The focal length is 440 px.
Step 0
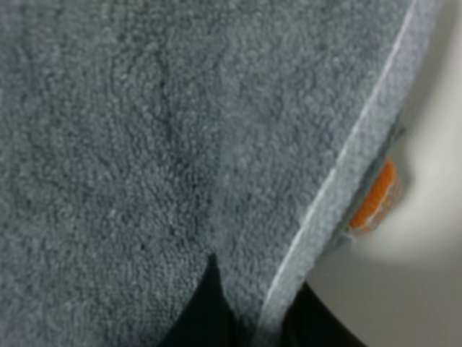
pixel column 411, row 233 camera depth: 5 inches.
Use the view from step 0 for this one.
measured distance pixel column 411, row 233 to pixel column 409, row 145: 1 inch.
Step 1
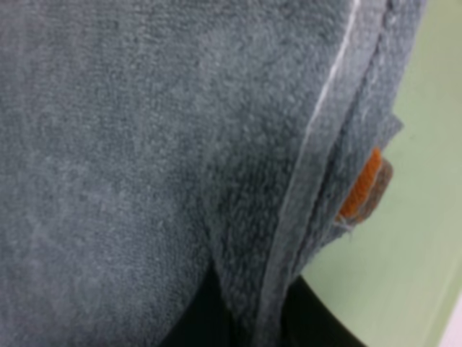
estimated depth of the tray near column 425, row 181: 13 inches.
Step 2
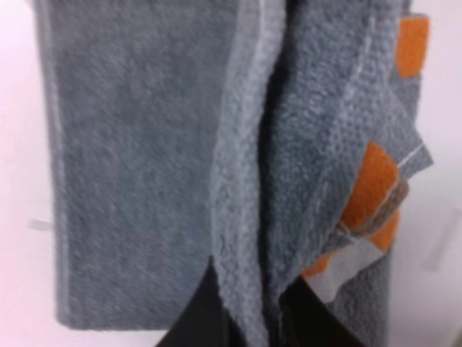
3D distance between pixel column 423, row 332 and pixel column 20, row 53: 10 inches.
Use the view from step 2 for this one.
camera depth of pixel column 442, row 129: 9 inches.
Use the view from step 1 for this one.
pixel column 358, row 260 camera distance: 12 inches.
